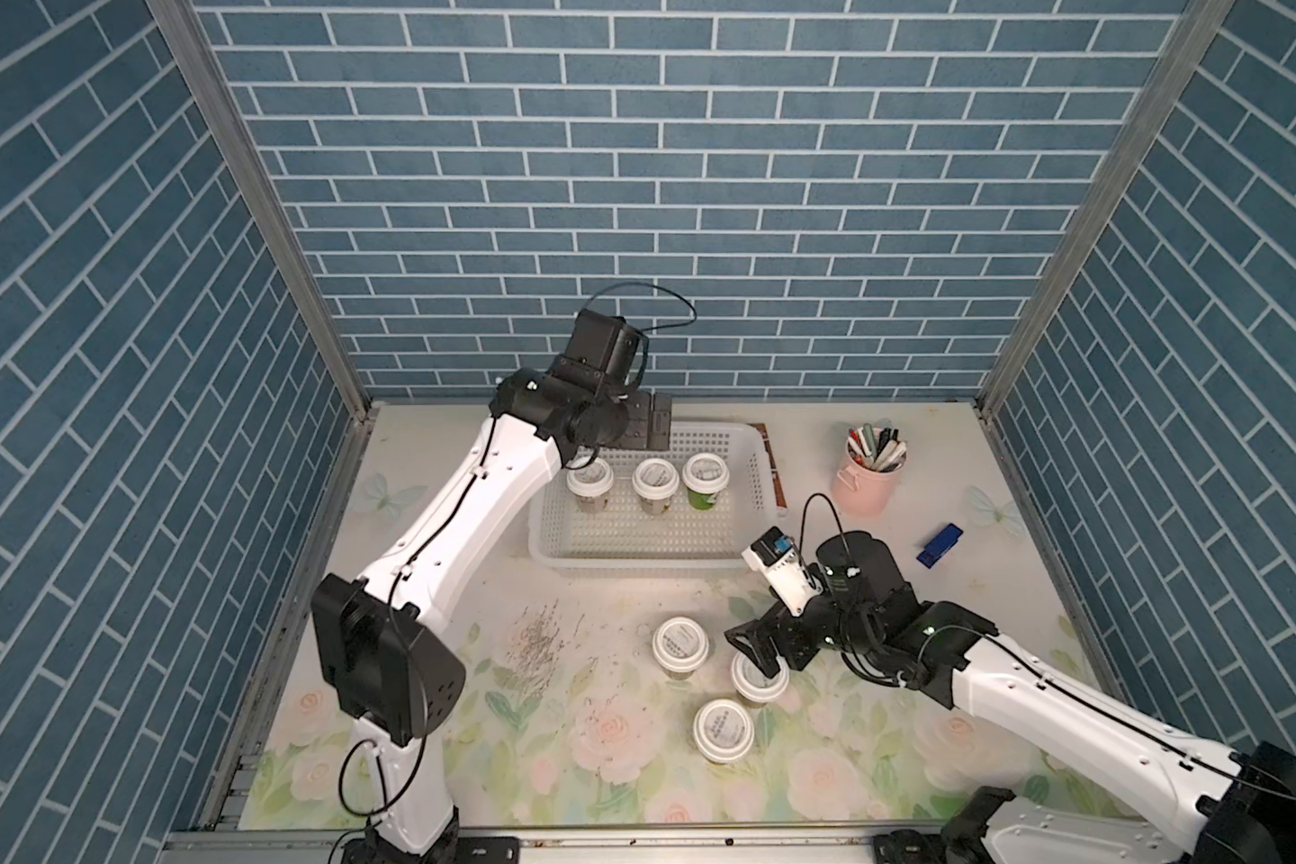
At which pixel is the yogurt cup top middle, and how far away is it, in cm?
(679, 646), 86.3 cm
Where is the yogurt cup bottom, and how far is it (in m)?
(724, 729), 0.793 m
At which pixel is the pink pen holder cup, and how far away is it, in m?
(863, 487), 1.014 m
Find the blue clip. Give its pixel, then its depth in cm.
(949, 534), 103.5 cm
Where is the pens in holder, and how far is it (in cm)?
(879, 448), 103.9 cm
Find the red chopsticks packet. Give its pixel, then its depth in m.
(779, 489), 1.097 m
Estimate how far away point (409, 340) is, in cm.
116.3
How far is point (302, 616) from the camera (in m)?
0.978
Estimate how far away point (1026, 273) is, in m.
1.065
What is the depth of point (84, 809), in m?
0.656
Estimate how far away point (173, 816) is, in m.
0.786
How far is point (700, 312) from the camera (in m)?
1.105
